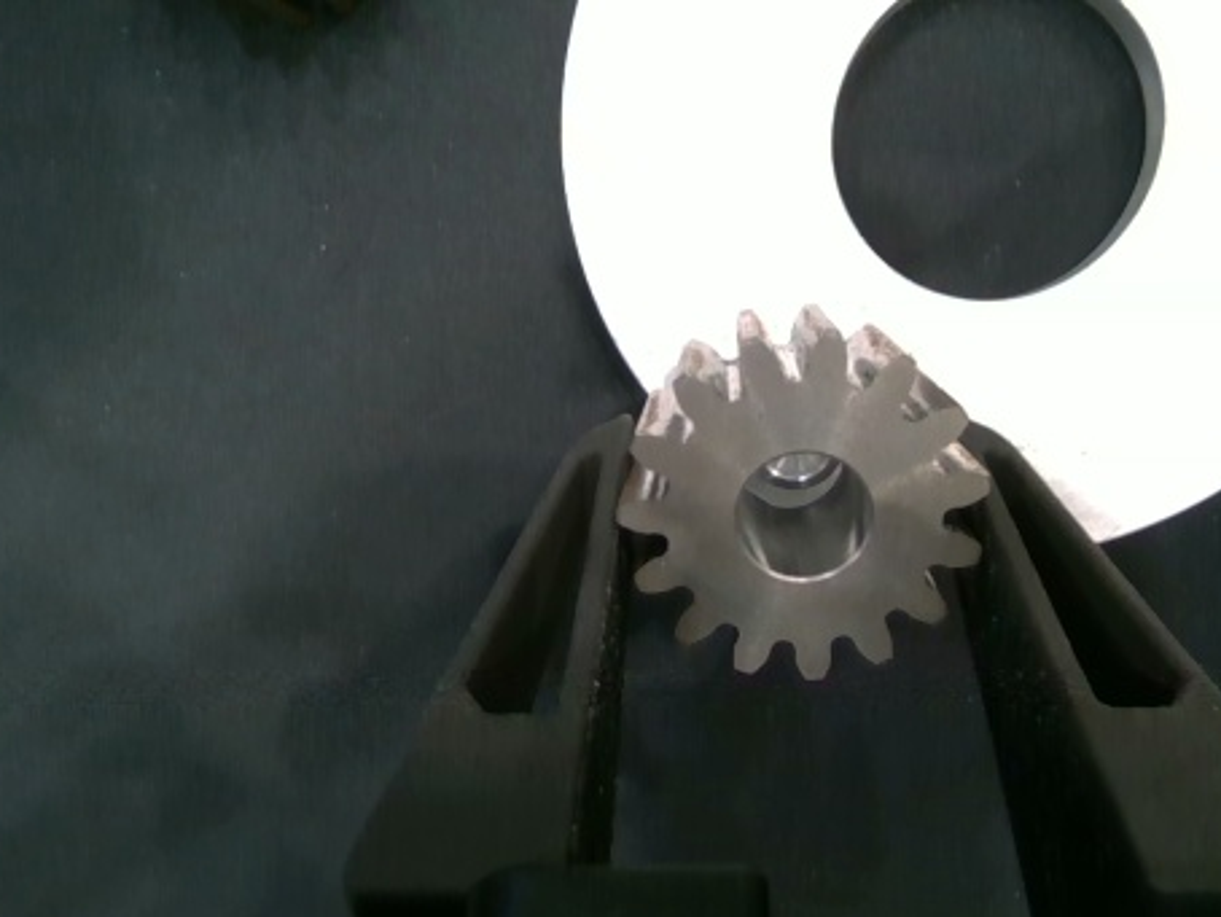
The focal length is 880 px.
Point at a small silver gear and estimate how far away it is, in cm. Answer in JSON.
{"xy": [808, 560], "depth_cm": 10.5}
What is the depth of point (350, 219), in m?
0.151
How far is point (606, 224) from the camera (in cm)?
13.8
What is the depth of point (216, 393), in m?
0.161
